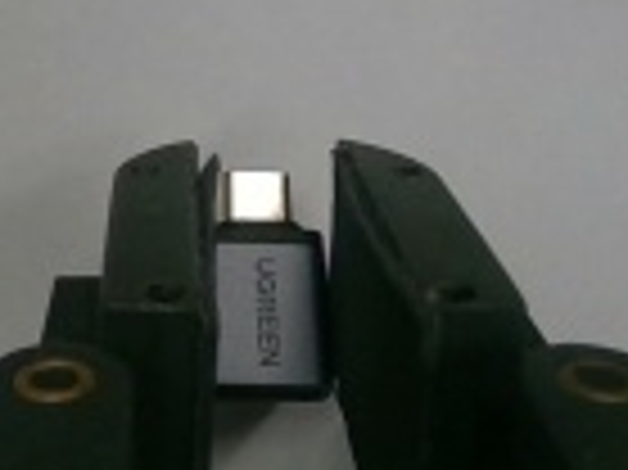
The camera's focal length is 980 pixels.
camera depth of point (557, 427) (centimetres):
6.5
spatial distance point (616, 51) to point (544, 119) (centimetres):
1.8
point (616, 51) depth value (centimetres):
15.2
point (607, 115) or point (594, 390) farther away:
point (607, 115)
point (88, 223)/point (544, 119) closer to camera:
point (88, 223)
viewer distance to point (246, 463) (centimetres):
11.3
